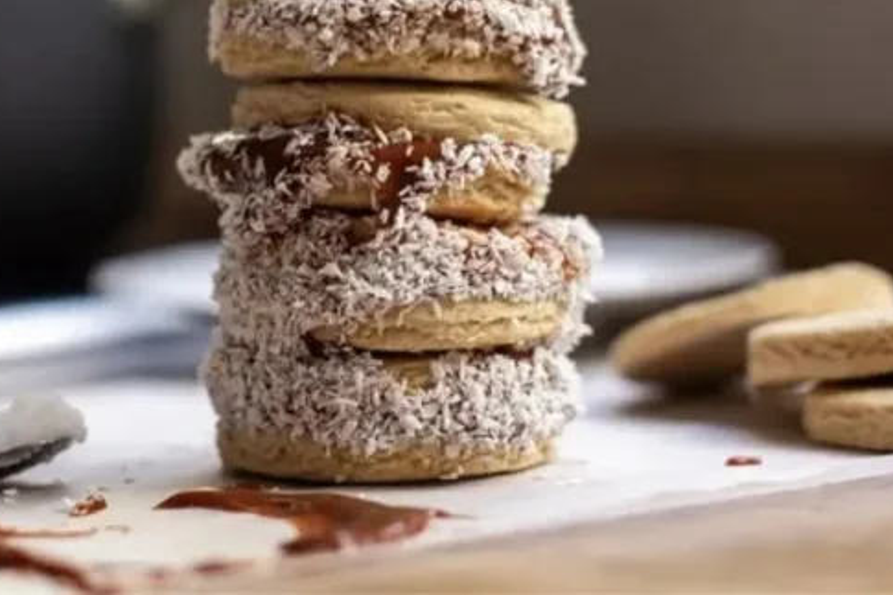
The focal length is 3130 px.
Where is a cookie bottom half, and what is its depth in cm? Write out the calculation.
Location: (369, 465)
Endpoints: (218, 450), (549, 461)
Apparent span = √((549 - 218)² + (461 - 450)²) = 331 px
Real span ≈ 5.2 cm
Depth = focal length · real span / apparent span = 3130 · 5.2 / 331 = 49.2 cm
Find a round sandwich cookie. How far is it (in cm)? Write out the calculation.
Location: (383, 151)
Endpoints: (185, 151), (571, 151)
Apparent span = 571 - 185 = 386 px
Real span ≈ 6.0 cm
Depth = focal length · real span / apparent span = 3130 · 6.0 / 386 = 48.7 cm
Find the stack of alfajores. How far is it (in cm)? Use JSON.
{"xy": [394, 205], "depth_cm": 48.1}
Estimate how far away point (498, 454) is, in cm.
49.0
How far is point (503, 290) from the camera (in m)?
0.487
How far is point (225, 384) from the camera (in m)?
0.504
